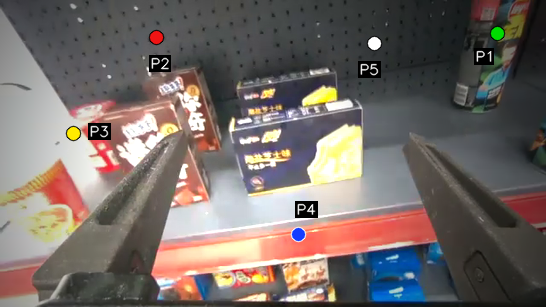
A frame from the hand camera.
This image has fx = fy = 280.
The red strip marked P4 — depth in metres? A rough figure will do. 0.33 m
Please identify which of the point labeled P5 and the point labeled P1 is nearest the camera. The point labeled P1
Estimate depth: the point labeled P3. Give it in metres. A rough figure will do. 0.44 m
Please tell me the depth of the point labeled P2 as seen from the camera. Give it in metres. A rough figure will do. 0.48 m
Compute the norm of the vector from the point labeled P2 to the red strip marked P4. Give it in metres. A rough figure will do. 0.40 m
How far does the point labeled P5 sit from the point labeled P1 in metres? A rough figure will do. 0.18 m
